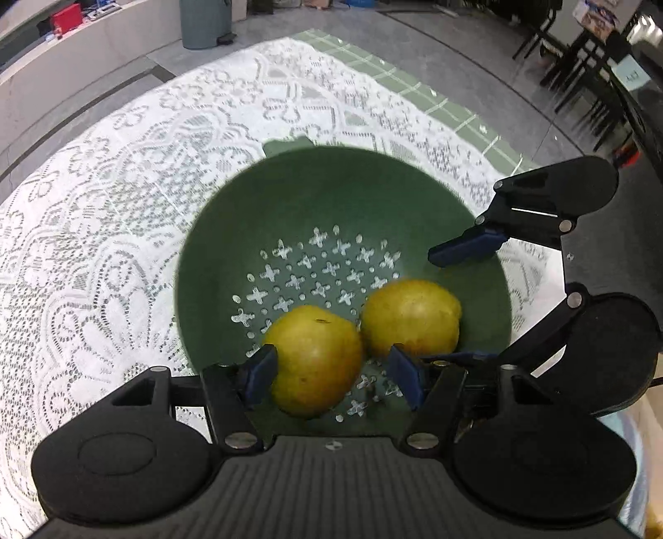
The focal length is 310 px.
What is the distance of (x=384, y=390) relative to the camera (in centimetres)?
22.1

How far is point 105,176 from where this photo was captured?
9.96 inches

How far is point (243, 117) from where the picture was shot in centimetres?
31.3

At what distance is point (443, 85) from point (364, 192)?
143.6 cm

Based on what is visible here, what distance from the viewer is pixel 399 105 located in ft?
1.23

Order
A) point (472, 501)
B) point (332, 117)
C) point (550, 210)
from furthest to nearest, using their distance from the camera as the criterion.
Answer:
point (332, 117) > point (550, 210) > point (472, 501)

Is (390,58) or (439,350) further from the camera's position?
(390,58)

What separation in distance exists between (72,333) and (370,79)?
485 millimetres

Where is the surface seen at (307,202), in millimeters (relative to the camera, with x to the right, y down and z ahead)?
(-19, -57, 231)

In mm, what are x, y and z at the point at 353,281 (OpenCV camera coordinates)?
(17, 3, 253)

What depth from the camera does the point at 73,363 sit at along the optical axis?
0.18 m

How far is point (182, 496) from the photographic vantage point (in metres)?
0.04

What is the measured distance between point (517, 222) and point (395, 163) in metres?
0.10

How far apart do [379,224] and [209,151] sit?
19.1 centimetres

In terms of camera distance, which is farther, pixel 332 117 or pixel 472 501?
pixel 332 117

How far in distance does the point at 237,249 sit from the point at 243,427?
0.16 m

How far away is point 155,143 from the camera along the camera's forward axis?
27.9 centimetres

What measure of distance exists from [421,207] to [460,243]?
0.05 metres

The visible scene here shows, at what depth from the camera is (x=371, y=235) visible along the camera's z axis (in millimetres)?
258

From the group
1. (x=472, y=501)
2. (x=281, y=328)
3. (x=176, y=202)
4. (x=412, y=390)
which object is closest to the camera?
(x=472, y=501)

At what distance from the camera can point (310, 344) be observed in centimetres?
16.7

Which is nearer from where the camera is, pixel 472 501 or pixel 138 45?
pixel 472 501

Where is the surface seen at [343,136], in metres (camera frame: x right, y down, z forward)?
(0.012, -0.158, 0.324)
